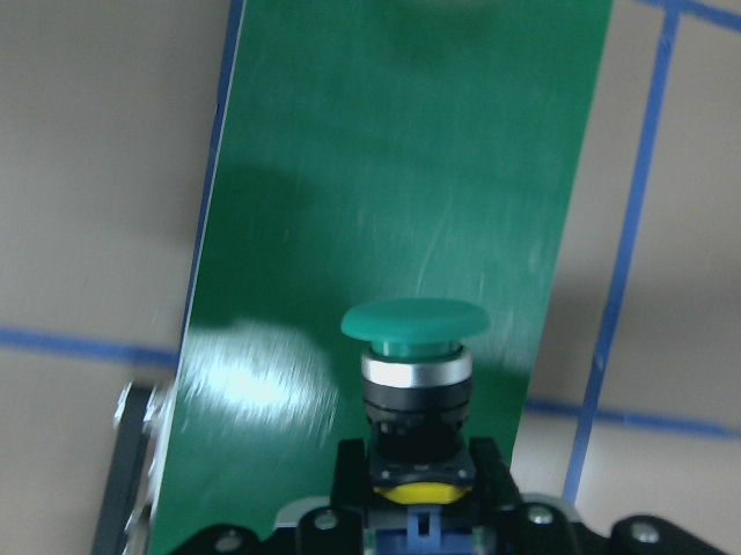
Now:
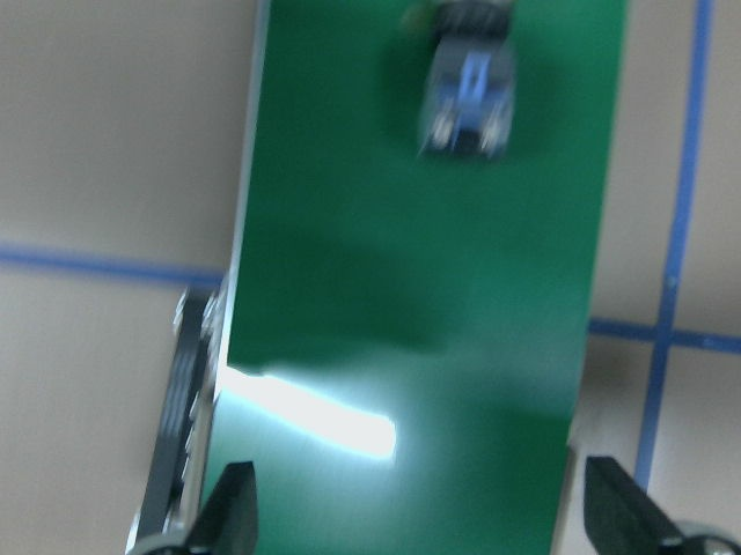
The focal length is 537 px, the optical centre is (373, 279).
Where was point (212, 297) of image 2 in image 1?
[156, 391]
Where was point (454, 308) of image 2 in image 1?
hidden
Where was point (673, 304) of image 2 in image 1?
[600, 383]
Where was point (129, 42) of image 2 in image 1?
[71, 108]
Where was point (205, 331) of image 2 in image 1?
[147, 426]
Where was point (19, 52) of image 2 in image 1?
out of view
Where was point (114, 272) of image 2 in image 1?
[52, 346]
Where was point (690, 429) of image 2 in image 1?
[606, 495]
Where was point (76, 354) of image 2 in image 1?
[12, 427]
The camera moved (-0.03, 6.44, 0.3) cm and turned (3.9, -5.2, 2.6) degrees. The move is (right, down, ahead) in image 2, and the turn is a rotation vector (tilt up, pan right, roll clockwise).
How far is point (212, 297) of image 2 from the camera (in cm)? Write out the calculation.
Match in image 1: (156, 391)
Lens distortion: small
Corrected for the turn = (156, 391) rotated by (-3.9, 5.2, -2.6) degrees = (214, 434)
Parallax in y = 434 - 297 = 137 px
Pixels from centre = 434 - 279 = 155 px
Depth = (focal length * move down - pixels from centre * move ahead) / parallax = (537 * 6.44 - 155 * 0.3) / 137 = (3458.28 - 46.5) / 137 = 3411.78 / 137 = 24.9 cm
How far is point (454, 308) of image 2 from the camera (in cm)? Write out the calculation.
Match in image 1: hidden, so can't triangulate
Depth by eye ~ 21.9 cm
